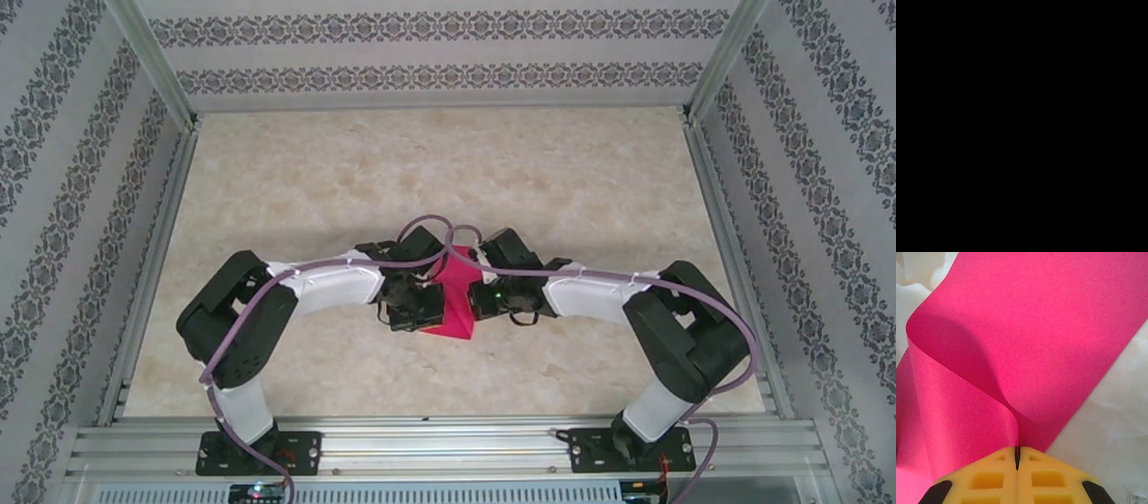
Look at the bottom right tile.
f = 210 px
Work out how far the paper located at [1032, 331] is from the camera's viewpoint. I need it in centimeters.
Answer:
9.6
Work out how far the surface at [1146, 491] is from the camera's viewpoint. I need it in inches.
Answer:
3.3
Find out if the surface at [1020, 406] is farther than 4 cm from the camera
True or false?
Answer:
true
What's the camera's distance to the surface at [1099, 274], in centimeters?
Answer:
8.8
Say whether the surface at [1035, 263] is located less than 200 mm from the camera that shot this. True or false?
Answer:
true
